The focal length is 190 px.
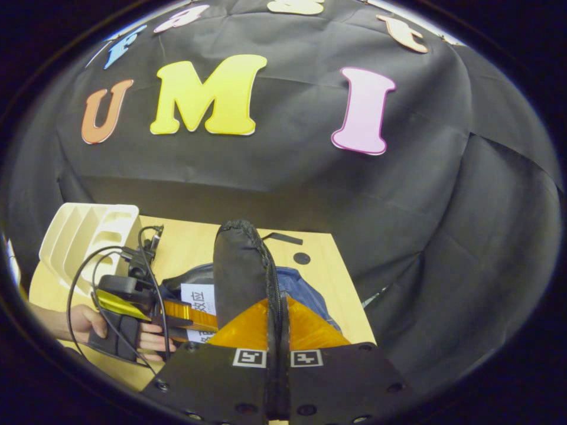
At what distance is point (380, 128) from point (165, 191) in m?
0.748

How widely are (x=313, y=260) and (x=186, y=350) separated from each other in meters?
0.588

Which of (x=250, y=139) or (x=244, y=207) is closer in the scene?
(x=250, y=139)

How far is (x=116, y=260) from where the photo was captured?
0.277 metres

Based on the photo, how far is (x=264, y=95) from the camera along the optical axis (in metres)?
0.451

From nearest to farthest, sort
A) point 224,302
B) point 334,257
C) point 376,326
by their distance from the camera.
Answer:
1. point 224,302
2. point 334,257
3. point 376,326

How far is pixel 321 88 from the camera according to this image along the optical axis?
0.431 meters

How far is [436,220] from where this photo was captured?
620 millimetres

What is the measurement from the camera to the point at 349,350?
6.0 centimetres

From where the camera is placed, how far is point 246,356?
58 mm

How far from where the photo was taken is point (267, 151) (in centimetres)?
54.2

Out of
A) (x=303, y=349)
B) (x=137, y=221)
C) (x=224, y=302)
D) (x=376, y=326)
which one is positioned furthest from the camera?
(x=376, y=326)

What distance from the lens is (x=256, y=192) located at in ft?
2.021

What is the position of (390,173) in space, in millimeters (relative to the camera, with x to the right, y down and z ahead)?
(348, -151, 558)

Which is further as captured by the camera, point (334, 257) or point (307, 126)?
point (334, 257)

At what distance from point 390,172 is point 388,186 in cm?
5.4

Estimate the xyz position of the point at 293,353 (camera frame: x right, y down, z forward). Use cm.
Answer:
(0.5, 6.6, 6.1)

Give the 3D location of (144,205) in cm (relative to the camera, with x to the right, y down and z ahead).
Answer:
(-56.0, -4.8, 64.3)

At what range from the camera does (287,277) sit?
47.1 centimetres

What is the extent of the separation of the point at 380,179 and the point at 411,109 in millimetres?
304

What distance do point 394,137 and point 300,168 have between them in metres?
0.323

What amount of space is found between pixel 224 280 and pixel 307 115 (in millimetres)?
507

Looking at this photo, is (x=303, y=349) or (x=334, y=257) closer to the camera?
(x=303, y=349)
